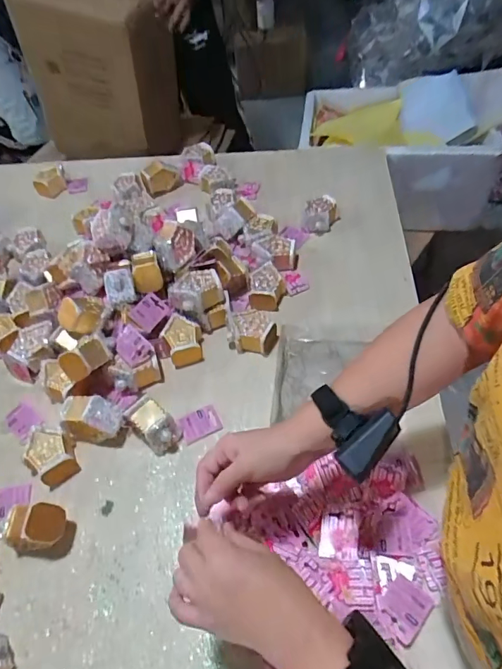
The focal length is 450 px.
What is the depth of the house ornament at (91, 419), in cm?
66.4
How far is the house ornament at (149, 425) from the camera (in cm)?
65.2
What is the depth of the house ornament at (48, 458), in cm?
65.5
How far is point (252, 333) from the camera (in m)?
0.732
